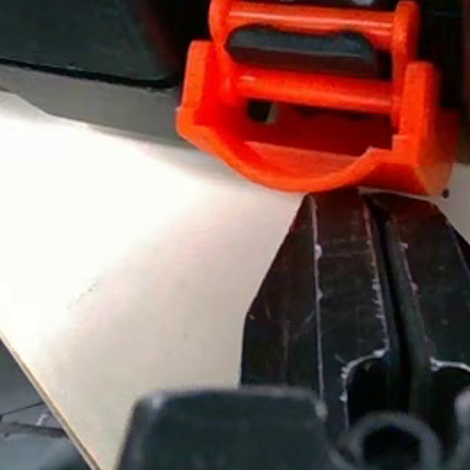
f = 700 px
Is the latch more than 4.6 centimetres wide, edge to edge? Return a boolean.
false
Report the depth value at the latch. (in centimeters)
7
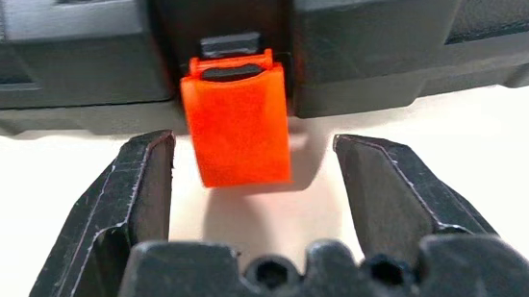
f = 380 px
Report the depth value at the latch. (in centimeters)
10
